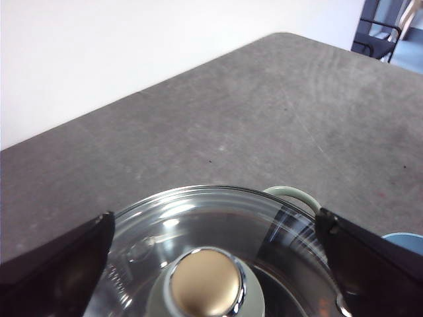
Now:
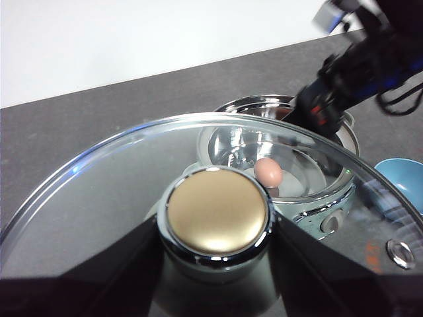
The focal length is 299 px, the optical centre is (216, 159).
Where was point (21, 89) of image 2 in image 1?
out of view
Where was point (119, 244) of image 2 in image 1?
on the gripper
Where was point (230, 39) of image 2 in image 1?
[88, 85]
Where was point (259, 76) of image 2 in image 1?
[144, 130]
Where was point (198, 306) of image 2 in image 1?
moved
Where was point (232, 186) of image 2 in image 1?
moved
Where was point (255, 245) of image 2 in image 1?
moved
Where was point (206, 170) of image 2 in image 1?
moved
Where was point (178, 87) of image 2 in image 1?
[17, 176]
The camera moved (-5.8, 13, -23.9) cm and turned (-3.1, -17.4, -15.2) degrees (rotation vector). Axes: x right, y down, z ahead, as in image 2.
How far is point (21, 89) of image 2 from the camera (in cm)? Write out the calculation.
Same point in image 1: out of view, so can't triangulate
Estimated depth ≈ 76.2 cm
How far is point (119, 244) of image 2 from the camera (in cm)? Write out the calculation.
Same point in image 1: it moves with the camera, so can't triangulate
Estimated depth ≈ 9.8 cm
